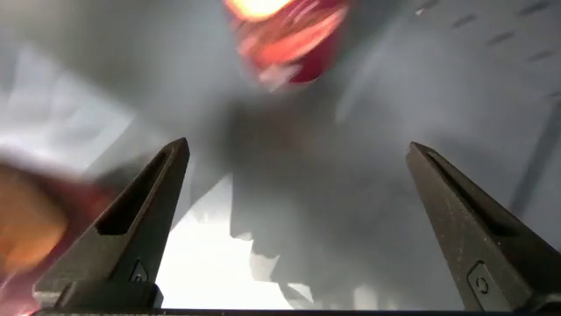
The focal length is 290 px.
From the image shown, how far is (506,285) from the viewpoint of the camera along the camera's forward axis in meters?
0.067

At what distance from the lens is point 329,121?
8.34 inches

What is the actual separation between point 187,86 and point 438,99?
19.3 cm

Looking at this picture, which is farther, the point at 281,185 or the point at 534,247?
the point at 281,185

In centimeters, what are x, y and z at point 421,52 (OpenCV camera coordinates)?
(11.2, -8.3, 22.5)

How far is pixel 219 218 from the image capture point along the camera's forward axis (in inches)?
7.67

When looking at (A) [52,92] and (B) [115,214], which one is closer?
(B) [115,214]

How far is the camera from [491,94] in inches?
8.43

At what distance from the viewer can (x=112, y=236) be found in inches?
2.88

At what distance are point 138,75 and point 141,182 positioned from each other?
0.173 m

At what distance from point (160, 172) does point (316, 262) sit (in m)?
0.124

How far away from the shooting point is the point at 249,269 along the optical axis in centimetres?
18.4

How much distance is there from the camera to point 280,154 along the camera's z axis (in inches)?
8.10

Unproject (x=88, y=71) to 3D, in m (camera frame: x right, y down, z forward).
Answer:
(-0.157, -0.070, 0.233)

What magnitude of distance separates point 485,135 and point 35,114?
1.119 feet

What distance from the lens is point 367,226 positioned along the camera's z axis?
189 millimetres

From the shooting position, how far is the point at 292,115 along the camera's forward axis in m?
0.214

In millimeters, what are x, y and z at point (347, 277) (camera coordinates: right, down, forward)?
(43, 76, 180)

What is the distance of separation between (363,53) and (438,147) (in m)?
0.092
